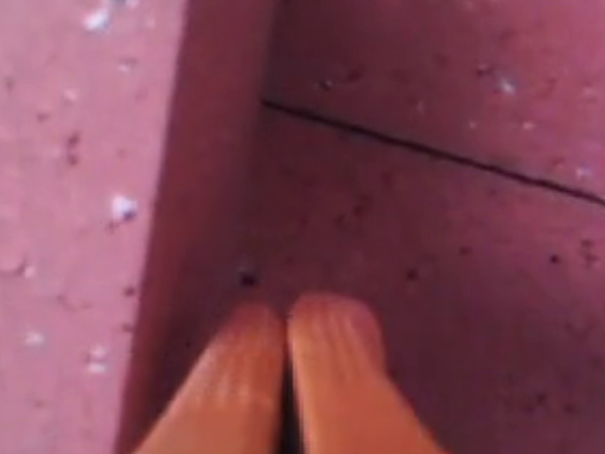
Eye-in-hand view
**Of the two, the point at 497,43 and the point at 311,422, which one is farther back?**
the point at 497,43

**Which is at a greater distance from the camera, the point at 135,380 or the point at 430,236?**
the point at 430,236

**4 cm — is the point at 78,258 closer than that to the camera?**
no

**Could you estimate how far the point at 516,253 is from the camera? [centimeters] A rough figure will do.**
15 cm

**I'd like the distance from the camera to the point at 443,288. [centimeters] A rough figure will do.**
15 cm

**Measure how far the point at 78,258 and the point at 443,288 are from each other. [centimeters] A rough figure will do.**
6 cm

